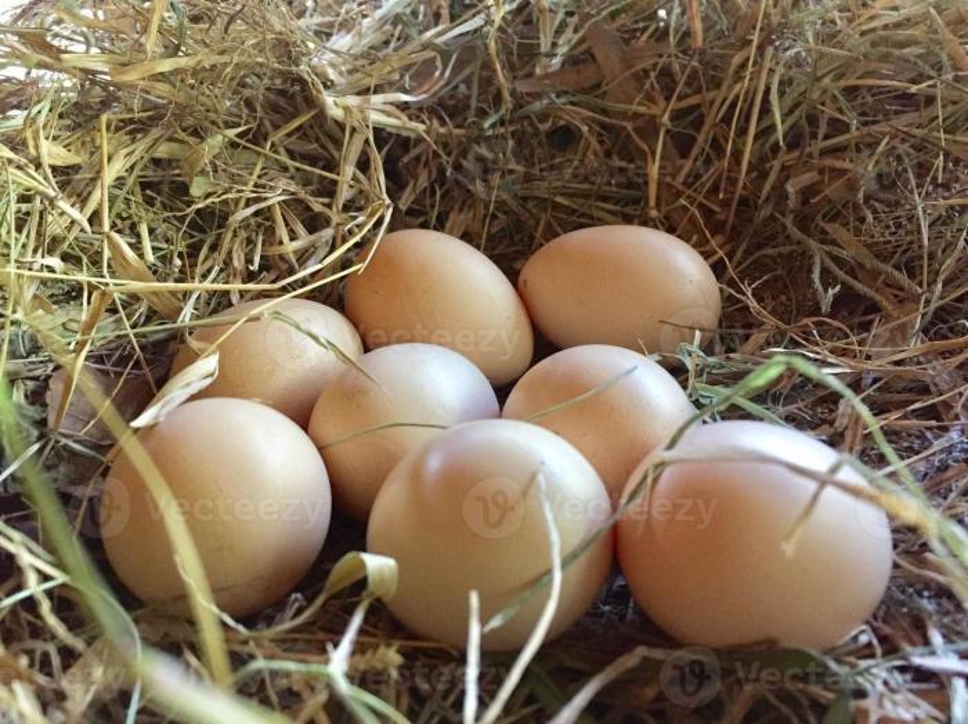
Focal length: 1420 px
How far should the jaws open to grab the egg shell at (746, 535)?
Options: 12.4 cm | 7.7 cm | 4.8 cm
4.8 cm
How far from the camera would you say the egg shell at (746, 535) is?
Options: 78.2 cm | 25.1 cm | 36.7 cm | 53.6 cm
25.1 cm
